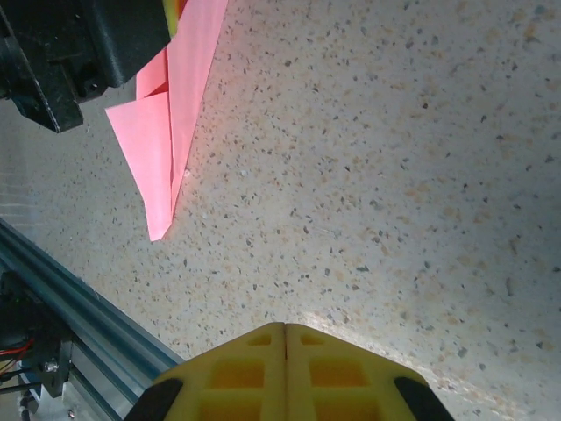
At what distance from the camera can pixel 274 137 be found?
183 mm

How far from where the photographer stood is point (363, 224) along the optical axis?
0.152 m

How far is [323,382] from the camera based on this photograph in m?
0.073

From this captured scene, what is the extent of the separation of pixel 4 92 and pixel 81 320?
261mm

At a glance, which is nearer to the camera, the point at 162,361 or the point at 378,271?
the point at 378,271

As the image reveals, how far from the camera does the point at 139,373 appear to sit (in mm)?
258

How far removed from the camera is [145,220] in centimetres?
25.7

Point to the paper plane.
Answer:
(168, 132)

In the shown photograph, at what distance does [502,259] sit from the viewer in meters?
0.120

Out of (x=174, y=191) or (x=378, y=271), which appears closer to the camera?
(x=378, y=271)

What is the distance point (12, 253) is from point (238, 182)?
1.384 feet

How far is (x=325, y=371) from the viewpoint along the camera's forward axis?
72mm

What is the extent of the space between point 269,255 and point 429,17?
12.9 centimetres

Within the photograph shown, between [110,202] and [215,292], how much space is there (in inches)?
5.71

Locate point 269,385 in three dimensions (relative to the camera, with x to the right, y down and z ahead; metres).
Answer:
(-0.002, 0.031, 0.062)

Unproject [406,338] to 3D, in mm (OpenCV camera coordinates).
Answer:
(51, 51, 139)

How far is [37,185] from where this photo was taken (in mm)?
398

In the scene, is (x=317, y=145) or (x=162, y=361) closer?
(x=317, y=145)
